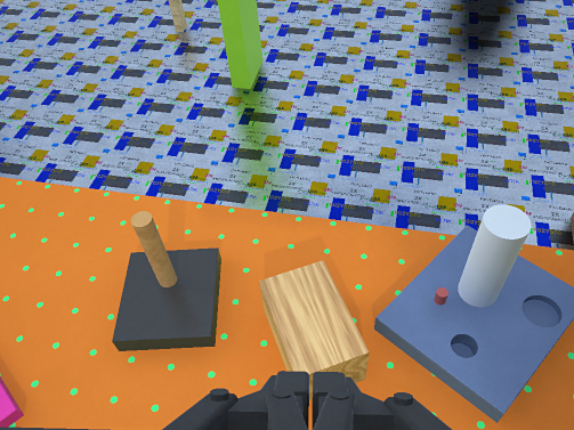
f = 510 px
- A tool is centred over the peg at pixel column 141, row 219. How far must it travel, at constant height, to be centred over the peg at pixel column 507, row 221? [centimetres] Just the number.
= 20.2
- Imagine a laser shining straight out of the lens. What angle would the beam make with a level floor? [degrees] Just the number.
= 48
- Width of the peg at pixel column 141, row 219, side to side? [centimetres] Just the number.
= 1.2
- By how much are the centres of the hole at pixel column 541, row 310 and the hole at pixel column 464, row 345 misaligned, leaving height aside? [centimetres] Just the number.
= 5.6
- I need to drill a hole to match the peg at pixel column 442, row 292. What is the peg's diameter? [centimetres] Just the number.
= 0.7
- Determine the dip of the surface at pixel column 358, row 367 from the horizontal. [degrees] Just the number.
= 90
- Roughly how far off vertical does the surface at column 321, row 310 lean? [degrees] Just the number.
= 90
